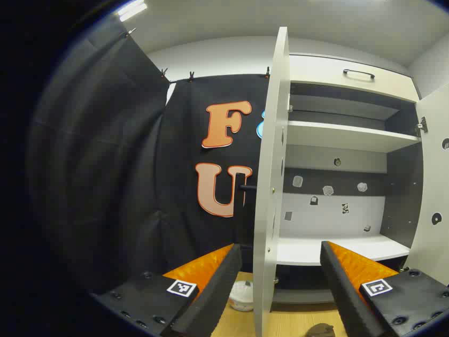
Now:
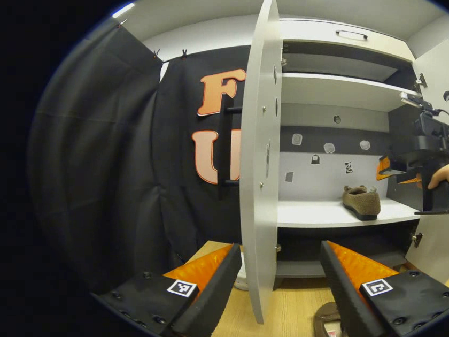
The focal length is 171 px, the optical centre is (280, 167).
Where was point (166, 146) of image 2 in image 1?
[169, 173]
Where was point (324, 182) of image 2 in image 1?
[321, 221]
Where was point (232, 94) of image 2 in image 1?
[236, 128]
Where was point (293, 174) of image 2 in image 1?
[292, 213]
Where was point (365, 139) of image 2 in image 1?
[363, 181]
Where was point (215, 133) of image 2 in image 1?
[218, 168]
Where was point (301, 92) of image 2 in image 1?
[304, 135]
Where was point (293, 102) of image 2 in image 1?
[296, 144]
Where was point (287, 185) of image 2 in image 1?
[286, 223]
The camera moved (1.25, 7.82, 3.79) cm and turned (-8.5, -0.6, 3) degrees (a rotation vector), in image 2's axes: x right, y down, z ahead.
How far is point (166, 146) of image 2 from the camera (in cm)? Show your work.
In image 1: (169, 173)
Lens distortion: too large to triangulate
Estimated depth ≈ 77.1 cm
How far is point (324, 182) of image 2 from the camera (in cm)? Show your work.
In image 1: (321, 221)
Lens distortion: too large to triangulate
Estimated depth ≈ 70.1 cm
